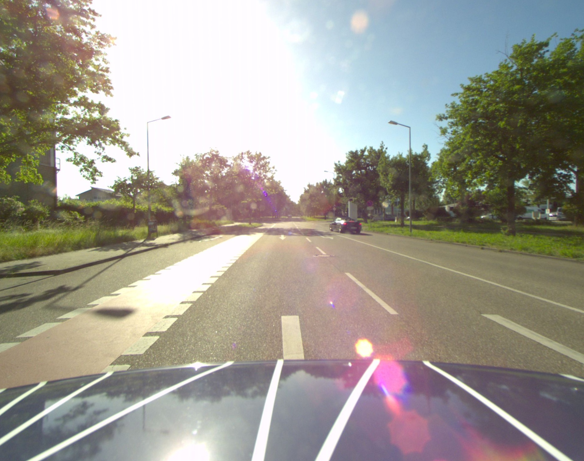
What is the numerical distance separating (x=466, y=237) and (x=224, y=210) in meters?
56.0

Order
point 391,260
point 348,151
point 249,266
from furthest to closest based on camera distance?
point 348,151 → point 391,260 → point 249,266

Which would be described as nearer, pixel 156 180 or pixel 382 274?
pixel 382 274

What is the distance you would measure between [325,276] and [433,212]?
1482 inches

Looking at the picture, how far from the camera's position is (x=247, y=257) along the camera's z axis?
1119cm

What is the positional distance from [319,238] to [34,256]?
1495 centimetres

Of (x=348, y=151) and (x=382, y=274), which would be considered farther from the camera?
(x=348, y=151)

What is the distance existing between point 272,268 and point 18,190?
23957 millimetres

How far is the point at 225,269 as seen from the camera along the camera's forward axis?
898 centimetres

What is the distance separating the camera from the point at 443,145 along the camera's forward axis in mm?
19044

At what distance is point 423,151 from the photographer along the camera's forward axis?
29.0 m

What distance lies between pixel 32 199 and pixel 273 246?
21520mm

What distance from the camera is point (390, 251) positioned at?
13.2 meters

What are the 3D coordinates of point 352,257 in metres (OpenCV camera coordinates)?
(2.28, 1.03, 11.00)

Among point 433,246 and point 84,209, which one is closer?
point 433,246

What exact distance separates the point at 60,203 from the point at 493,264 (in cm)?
3097

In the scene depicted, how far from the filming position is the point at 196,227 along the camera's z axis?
107 ft

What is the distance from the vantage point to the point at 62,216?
2228cm

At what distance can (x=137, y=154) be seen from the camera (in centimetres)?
1512

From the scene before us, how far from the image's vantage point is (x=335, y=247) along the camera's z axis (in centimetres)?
1439

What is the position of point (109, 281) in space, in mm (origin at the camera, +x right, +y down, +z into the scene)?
(-5068, 1408, 7743)

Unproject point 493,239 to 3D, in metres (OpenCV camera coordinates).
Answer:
(10.75, 0.44, 15.68)

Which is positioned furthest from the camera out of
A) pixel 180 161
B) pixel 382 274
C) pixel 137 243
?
pixel 180 161
